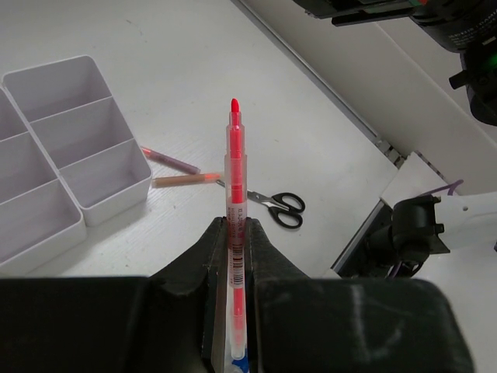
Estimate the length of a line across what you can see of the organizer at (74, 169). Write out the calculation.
Real span ≈ 21.9 cm
Edges: (75, 57), (75, 244)
Span in the image = 244 - 57 = 187 px
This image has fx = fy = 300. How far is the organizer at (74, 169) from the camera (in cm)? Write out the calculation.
Depth = focal length × real span / span in the image = 300 × 21.9 / 187 = 35.1 cm
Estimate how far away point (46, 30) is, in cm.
49.5
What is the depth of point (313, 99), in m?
0.66
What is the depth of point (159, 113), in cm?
50.8
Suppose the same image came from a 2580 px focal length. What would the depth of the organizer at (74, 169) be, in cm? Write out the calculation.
Depth = focal length × real span / span in the image = 2580 × 21.9 / 187 = 302.1 cm
